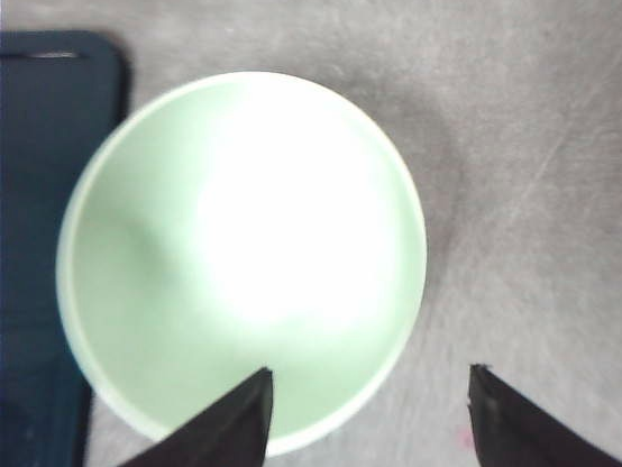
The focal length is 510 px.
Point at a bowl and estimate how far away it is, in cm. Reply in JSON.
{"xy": [241, 256], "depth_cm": 24.1}
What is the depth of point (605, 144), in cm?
22.1
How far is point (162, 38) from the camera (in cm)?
25.8
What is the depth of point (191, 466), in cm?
8.0
